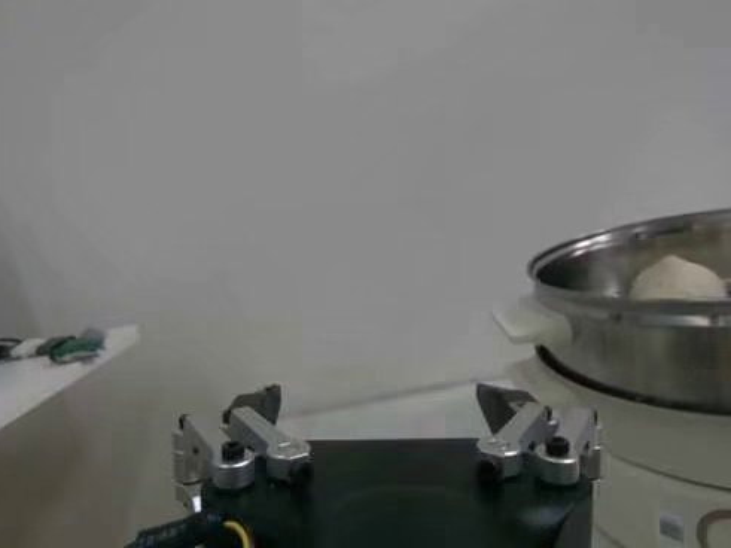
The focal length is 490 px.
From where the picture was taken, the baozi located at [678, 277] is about 44.2 centimeters away.
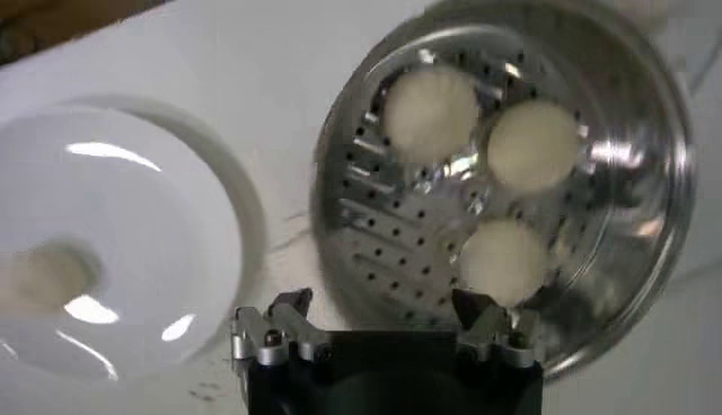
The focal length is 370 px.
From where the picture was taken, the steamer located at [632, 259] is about 31.5 centimeters away.
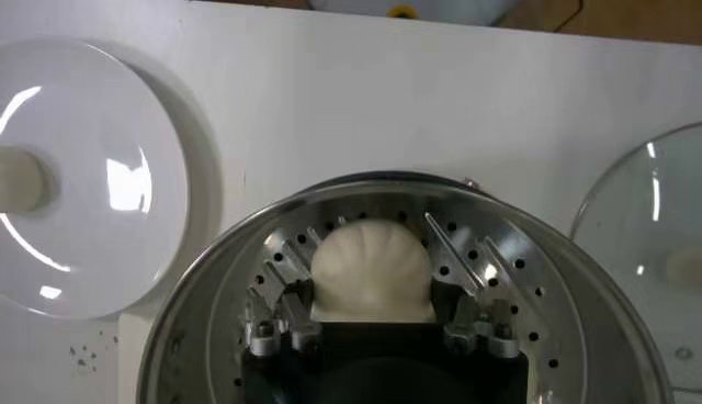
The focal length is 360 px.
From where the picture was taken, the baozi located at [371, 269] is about 22.6 centimeters away.
